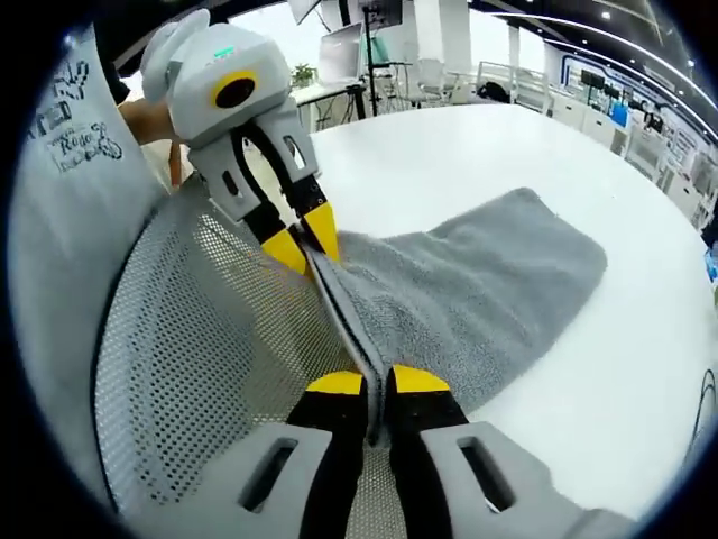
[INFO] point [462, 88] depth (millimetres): 2550
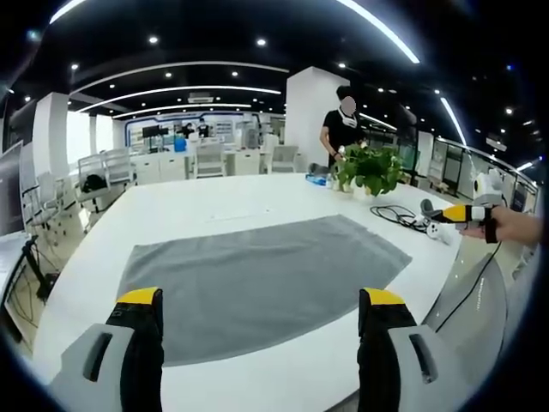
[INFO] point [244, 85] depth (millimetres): 4522
